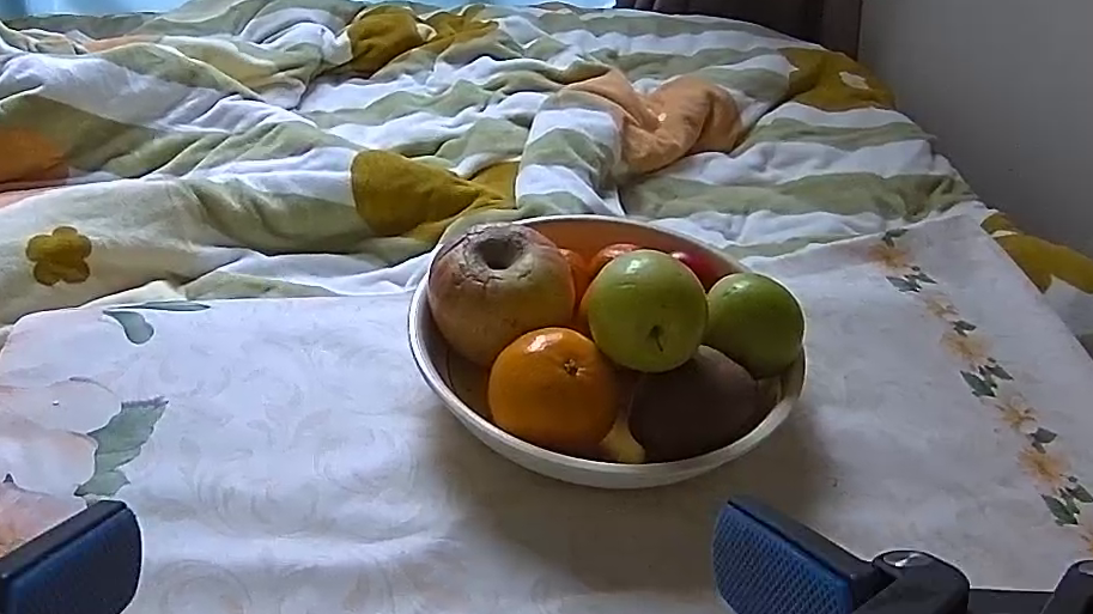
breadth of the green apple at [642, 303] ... 5 cm
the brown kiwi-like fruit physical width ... 4 cm
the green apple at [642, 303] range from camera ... 37 cm
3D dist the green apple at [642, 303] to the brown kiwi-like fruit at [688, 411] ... 5 cm
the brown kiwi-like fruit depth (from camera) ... 38 cm
